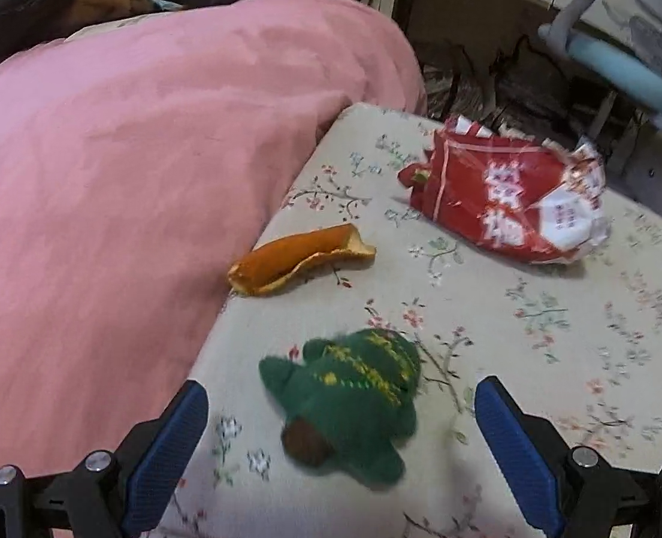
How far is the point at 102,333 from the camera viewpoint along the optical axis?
0.419 ft

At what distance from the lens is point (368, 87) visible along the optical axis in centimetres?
37.6

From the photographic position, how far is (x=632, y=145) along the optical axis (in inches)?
33.69

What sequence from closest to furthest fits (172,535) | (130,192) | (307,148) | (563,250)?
(172,535)
(130,192)
(563,250)
(307,148)

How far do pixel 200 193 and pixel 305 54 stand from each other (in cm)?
22.6

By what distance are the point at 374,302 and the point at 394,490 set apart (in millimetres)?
91

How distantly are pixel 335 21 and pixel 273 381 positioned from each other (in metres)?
0.451

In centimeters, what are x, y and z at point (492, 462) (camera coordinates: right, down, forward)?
(7.0, 8.4, 13.4)

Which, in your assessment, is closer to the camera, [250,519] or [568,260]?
[250,519]

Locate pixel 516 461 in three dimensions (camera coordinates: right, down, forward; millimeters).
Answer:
(47, 48, 76)

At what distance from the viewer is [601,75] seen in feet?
1.735

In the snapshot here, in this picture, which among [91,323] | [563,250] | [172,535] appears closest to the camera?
[172,535]

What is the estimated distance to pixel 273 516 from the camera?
11.2cm

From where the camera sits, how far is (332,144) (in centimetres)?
26.6

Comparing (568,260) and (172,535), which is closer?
(172,535)

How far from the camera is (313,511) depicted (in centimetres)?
11.5

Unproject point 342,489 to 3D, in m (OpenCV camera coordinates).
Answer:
(0.004, 0.084, 0.122)

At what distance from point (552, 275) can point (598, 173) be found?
75mm

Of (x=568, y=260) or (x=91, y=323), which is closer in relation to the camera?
(x=91, y=323)

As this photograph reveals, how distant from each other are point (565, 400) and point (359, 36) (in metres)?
0.461

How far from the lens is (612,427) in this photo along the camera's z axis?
14.5 cm

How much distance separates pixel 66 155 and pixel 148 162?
53 mm

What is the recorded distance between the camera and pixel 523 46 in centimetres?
111.8
